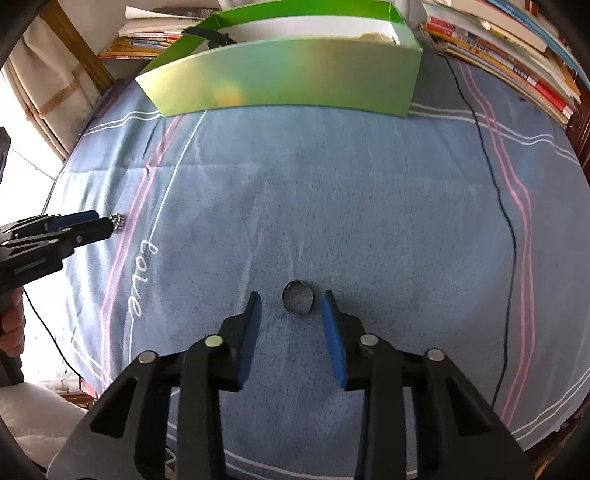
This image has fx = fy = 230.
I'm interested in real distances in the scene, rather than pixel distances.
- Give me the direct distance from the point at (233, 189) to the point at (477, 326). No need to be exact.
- 201 mm
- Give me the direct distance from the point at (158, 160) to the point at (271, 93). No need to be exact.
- 133 mm
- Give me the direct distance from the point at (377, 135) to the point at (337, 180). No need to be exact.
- 58 mm
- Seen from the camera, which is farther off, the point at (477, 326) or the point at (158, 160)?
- the point at (158, 160)
